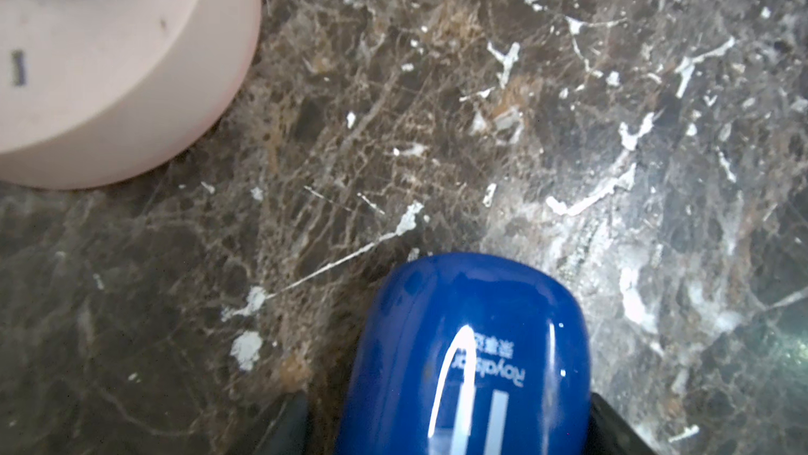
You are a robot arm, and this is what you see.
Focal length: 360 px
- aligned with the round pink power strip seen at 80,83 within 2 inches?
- no
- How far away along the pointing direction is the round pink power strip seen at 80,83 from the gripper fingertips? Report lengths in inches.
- Close to 0.7 inches.
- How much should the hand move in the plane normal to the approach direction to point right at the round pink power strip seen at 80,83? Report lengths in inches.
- It's 3.1 inches to the left and 3.0 inches up.
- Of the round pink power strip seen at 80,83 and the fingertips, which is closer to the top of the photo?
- The round pink power strip seen at 80,83 is nearer the top of the photo than the fingertips.
